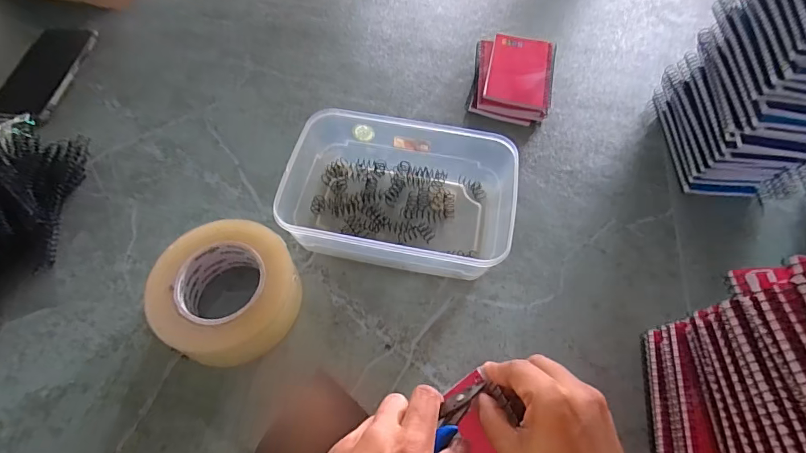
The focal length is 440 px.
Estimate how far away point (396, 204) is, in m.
0.447
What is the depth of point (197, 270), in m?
0.387
